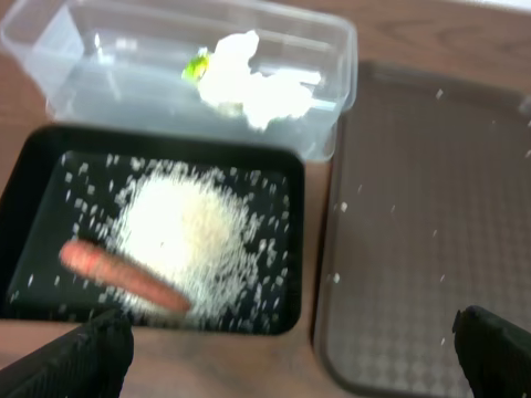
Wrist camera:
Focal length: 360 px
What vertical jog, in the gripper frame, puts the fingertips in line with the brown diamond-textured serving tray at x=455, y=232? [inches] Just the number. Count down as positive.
5.5

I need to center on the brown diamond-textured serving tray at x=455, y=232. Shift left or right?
right

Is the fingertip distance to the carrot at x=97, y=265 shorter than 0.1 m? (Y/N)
N

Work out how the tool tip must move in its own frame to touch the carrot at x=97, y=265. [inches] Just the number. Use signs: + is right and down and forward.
[-6.7, 4.6, 7.2]

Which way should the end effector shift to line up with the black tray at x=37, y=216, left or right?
left

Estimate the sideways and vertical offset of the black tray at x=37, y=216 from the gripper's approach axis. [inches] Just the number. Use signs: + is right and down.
[-9.8, 3.8]

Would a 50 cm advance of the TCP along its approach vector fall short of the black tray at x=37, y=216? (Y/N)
N

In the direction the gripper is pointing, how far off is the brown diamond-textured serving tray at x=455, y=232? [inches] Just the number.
10.9

